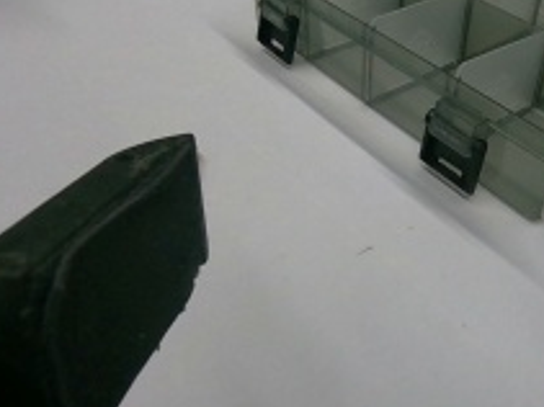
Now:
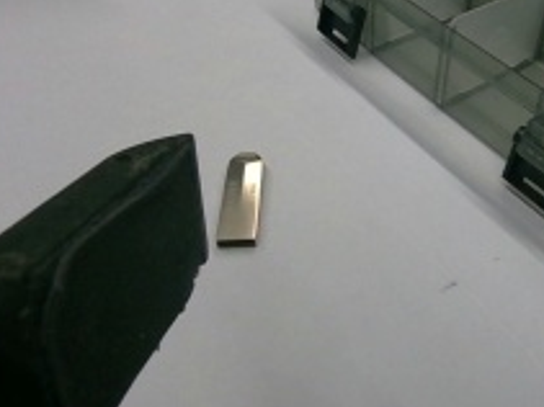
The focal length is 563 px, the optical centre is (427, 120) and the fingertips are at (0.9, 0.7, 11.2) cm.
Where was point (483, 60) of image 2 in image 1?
[404, 57]
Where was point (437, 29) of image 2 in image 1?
[359, 29]
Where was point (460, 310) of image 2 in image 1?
[373, 269]
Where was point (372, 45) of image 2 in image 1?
[308, 52]
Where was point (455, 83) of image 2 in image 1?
[379, 79]
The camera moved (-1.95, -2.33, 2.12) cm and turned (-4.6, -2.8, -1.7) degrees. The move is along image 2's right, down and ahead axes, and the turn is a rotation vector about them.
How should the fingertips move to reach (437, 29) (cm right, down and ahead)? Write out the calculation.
Match in image 1: (359, 29)
Lens distortion: small
Without the rotation = (359, 29) rotated by (4.6, 2.8, 1.7) degrees = (389, -19)
Shift in x = 389 - 437 = -48 px
Pixels from centre = 389 - 427 = -38 px
Depth = (focal length * move right - pixels from centre * move ahead) / shift = (563 * (-1.95) - (-38) * 2.12) / (-48) = (-1097.85 - (-80.56)) / (-48) = -1017.29 / (-48) = 21.2 cm
Right of the camera = (x - centre x) * depth / focal length = (437 - 427) * 21.2 / 563 = 0.4 cm
Down from the camera = (y - centre y) * depth / focal length = (29 - 120) * 21.2 / 563 = -3.4 cm
From the fingertips = (right, down, depth) - fingertips = (0.4, -3.4, 21.2) - (0.9, 0.7, 11.2) = (-0.5, -4.1, 10.0) cm
If I closed now, would that point be between the fingertips? no
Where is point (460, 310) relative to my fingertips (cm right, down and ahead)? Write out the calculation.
Match in image 1: (373, 269)
Lens distortion: small
Without the rotation = (373, 269) rotated by (4.6, 2.8, 1.7) degrees = (398, 220)
Shift in y = 220 - 310 = -90 px
Pixels from centre = 220 - 120 = 100 px
Depth = (focal length * move down - pixels from centre * move ahead) / shift = (563 * (-2.33) - 100 * 2.12) / (-90) = (-1311.79 - 212) / (-90) = -1523.79 / (-90) = 16.9 cm
Right of the camera = (x - centre x) * depth / focal length = (460 - 427) * 16.9 / 563 = 1.0 cm
Down from the camera = (y - centre y) * depth / focal length = (310 - 120) * 16.9 / 563 = 5.7 cm
From the fingertips = (right, down, depth) - fingertips = (1.0, 5.7, 16.9) - (0.9, 0.7, 11.2) = (0.1, 5.0, 5.7) cm
If I closed now, would that point be between the fingertips? no
